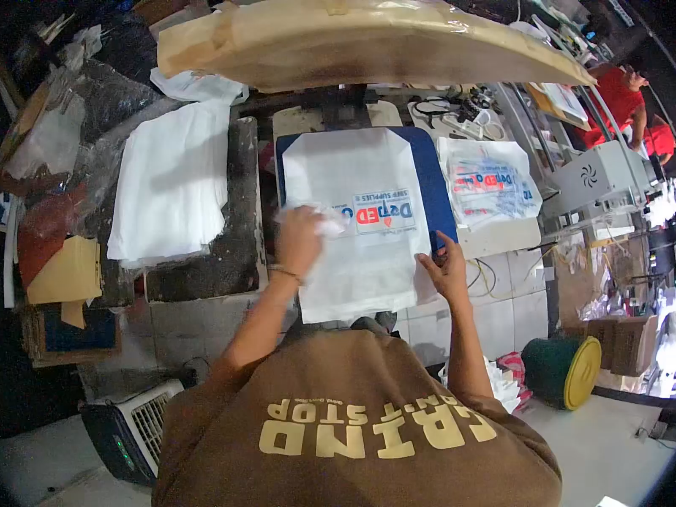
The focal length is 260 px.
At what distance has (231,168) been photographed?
0.681 m

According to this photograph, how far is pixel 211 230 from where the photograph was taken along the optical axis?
0.539m

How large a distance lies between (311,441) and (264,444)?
0.045 m

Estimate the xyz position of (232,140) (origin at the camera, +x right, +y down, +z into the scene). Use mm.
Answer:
(-318, -345, 694)

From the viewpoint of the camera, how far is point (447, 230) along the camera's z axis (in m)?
0.551

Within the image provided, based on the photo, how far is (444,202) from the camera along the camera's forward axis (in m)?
0.558

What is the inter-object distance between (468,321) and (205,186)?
0.633m

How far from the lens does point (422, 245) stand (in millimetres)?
537

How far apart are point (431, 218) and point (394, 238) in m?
0.105

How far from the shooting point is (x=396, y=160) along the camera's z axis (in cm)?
55.1

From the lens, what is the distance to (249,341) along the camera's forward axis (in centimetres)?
38.5

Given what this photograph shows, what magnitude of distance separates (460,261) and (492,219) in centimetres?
31.9

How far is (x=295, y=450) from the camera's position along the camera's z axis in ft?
0.608

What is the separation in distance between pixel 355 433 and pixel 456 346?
0.975 ft

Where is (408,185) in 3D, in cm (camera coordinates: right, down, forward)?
(15.7, -15.0, 54.7)

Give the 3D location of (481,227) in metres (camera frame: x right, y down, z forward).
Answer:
(0.424, -0.076, 0.681)

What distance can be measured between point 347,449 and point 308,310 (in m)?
0.332

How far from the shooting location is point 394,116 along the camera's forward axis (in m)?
0.717

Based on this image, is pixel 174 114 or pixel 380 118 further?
pixel 380 118

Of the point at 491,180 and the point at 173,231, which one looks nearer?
the point at 173,231

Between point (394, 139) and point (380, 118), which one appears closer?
point (394, 139)
